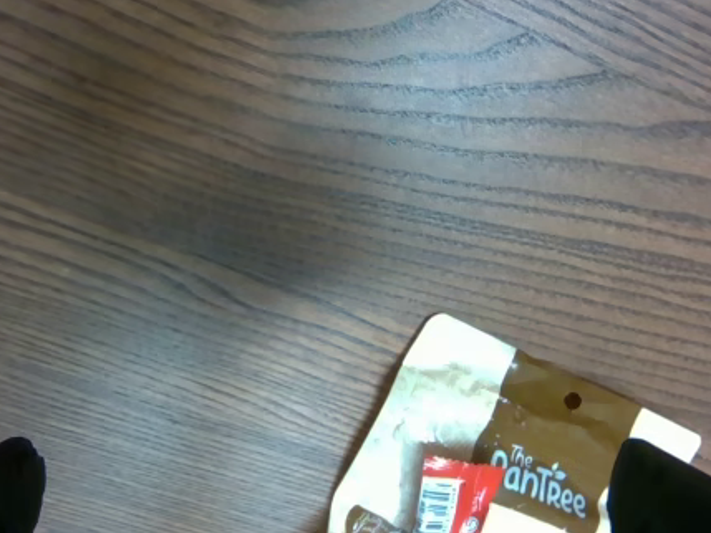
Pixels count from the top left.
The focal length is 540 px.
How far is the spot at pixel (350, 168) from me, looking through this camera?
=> 8.1 in.
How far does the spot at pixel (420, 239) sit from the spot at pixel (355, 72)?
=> 2.7 in.
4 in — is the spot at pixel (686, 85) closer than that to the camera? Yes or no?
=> No.
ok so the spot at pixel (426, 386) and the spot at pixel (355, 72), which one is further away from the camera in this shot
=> The spot at pixel (426, 386).
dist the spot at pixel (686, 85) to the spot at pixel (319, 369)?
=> 7.1 in.
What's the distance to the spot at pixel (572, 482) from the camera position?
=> 9.6 in.
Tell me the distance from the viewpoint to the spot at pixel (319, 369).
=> 9.2 in.
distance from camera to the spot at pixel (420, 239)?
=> 8.6 in.
